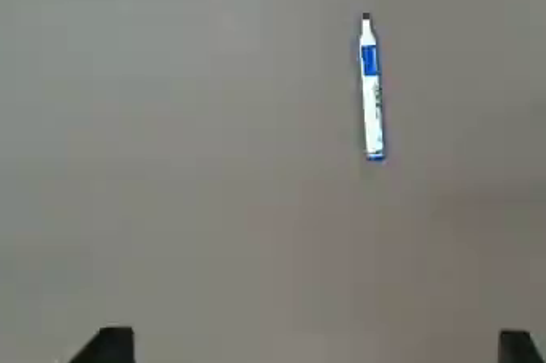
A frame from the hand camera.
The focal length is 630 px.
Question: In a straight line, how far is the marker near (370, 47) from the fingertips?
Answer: It's 44.4 centimeters.

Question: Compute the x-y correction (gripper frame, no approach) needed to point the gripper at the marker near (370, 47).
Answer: Move the gripper 1.7 centimeters to the right and 8.0 centimeters up.

